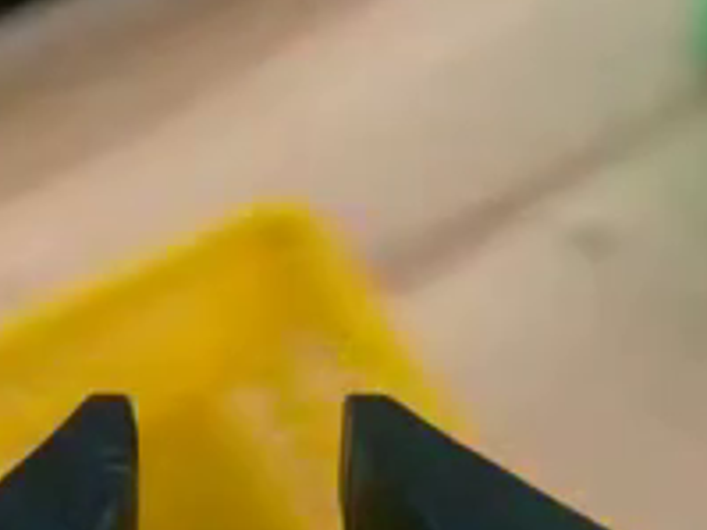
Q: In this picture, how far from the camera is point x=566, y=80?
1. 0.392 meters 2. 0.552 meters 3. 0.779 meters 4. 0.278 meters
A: 4
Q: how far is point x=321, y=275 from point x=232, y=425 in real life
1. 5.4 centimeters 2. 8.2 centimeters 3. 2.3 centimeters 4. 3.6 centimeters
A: 1
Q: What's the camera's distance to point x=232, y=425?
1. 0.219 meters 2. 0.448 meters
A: 1
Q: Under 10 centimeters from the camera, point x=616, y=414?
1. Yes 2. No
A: 2
